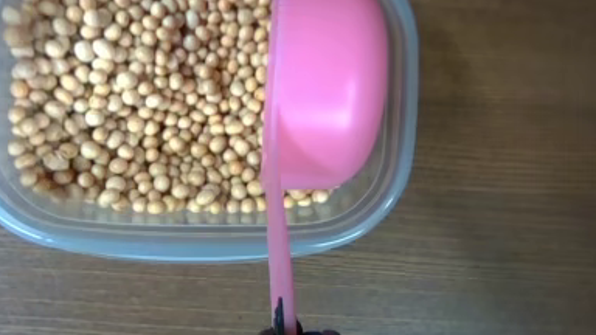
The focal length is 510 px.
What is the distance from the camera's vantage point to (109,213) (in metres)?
0.186

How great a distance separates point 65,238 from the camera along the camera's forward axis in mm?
170

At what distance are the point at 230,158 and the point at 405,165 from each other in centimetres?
7.3

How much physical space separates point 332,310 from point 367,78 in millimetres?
173

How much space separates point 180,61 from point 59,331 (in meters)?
0.143

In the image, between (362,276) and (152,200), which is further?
(362,276)

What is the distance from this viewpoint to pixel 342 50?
4.72 inches

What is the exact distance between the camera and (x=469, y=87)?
0.271 meters

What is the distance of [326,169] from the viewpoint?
128 millimetres

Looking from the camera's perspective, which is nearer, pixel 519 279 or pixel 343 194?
pixel 343 194

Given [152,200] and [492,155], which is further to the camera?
[492,155]

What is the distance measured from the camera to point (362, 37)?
121 millimetres

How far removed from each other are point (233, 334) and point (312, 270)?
51 millimetres

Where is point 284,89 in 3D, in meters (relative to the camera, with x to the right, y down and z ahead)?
(-0.003, -0.019, 0.119)

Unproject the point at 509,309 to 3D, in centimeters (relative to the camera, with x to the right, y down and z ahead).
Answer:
(12.0, 8.0, 28.2)

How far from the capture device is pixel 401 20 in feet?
0.614

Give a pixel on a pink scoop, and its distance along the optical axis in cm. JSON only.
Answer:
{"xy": [318, 87], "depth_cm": 11.9}

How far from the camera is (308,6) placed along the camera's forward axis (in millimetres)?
123
